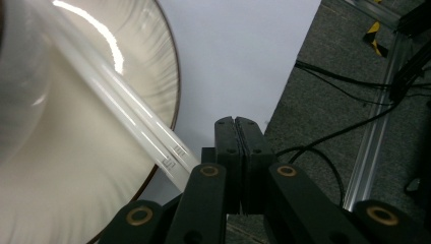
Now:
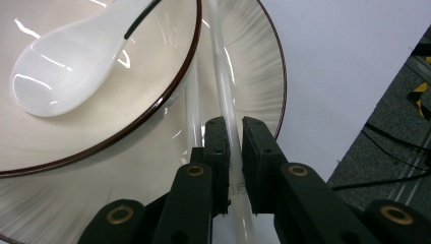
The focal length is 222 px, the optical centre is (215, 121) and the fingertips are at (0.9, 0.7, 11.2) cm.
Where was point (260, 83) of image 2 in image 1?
[158, 62]
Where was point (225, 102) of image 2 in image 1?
[131, 96]
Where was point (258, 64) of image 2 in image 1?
[152, 42]
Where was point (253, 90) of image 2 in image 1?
[154, 71]
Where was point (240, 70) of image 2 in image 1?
[138, 54]
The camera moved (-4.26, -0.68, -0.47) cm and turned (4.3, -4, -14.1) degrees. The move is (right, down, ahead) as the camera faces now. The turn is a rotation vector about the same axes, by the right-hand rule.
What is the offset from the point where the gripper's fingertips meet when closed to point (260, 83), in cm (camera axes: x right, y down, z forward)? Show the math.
Same point in image 1: (158, 62)
Lens distortion: small
Without the rotation = (158, 62) rotated by (-4.3, 4, 14.1) degrees = (188, 70)
Disparity in x = 188 - 260 = -72 px
Pixels from centre = 188 - 215 = -27 px
Depth = (focal length × move right - pixels from centre × move ahead) / disparity = (222 × (-4.26) - (-27) × (-0.47)) / (-72) = (-945.72 - 12.69) / (-72) = -958.41 / (-72) = 13.3 cm
Right of the camera = (x - centre x) × depth / focal length = (260 - 215) × 13.3 / 222 = 2.7 cm
Down from the camera = (y - centre y) × depth / focal length = (83 - 121) × 13.3 / 222 = -2.3 cm
From the fingertips = (right, down, depth) - fingertips = (2.7, -2.3, 13.3) - (0.9, 0.7, 11.2) = (1.8, -3.0, 2.1) cm
Between the fingers? no
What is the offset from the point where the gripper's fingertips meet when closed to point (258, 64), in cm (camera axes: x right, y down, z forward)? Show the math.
Same point in image 1: (152, 42)
Lens distortion: small
Without the rotation = (152, 42) rotated by (-4.3, 4, 14.1) degrees = (188, 51)
Disparity in x = 188 - 258 = -70 px
Pixels from centre = 188 - 215 = -27 px
Depth = (focal length × move right - pixels from centre × move ahead) / disparity = (222 × (-4.26) - (-27) × (-0.47)) / (-70) = (-945.72 - 12.69) / (-70) = -958.41 / (-70) = 13.7 cm
Right of the camera = (x - centre x) × depth / focal length = (258 - 215) × 13.7 / 222 = 2.7 cm
Down from the camera = (y - centre y) × depth / focal length = (64 - 121) × 13.7 / 222 = -3.5 cm
From the fingertips = (right, down, depth) - fingertips = (2.7, -3.5, 13.7) - (0.9, 0.7, 11.2) = (1.8, -4.2, 2.5) cm
Between the fingers? no
